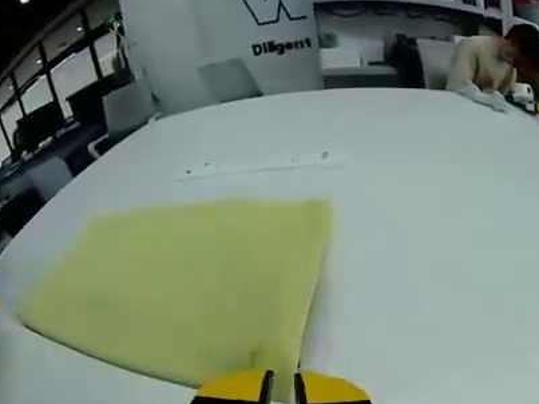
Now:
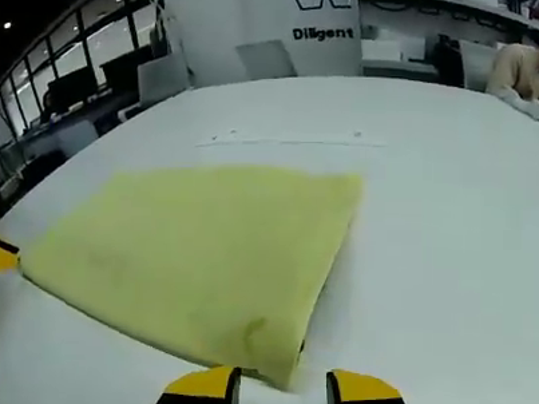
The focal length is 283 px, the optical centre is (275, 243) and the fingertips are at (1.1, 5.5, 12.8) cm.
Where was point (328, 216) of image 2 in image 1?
[305, 242]
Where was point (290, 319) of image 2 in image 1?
[282, 342]
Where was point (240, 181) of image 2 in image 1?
[219, 217]
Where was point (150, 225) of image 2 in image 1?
[139, 269]
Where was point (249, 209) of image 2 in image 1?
[232, 245]
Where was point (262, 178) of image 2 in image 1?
[240, 212]
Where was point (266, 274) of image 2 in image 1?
[254, 304]
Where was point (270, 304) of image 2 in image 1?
[261, 330]
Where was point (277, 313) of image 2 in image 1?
[269, 338]
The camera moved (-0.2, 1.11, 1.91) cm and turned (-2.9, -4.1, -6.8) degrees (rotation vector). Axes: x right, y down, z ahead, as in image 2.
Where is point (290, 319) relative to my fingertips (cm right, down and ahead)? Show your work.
In image 1: (282, 342)
Lens distortion: small
With the camera's turn undone = (282, 342) rotated by (2.9, 4.1, 6.8) degrees = (291, 328)
Disparity in y = 328 − 319 = 9 px, too small to triangulate
Estimated depth ≈ 15.2 cm
Right of the camera = (x − centre x) × depth ÷ focal length = (290 − 275) × 15.2 ÷ 283 = 0.8 cm
Down from the camera = (y − centre y) × depth ÷ focal length = (319 − 243) × 15.2 ÷ 283 = 4.1 cm
From the fingertips = (right, down, depth) − fingertips = (0.8, 4.1, 15.2) − (1.1, 5.5, 12.8) = (-0.3, -1.4, 2.4) cm
Between the fingers? no
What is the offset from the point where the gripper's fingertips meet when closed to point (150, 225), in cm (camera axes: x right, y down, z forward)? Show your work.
In image 1: (139, 269)
Lens distortion: too large to triangulate
Estimated depth ≈ 26.0 cm
Right of the camera ≈ -12.3 cm
Down from the camera ≈ -1.8 cm
From the fingertips = (right, down, depth) − fingertips = (-12.3, -1.8, 26.0) − (1.1, 5.5, 12.8) = (-13.4, -7.3, 13.2) cm
Between the fingers? no
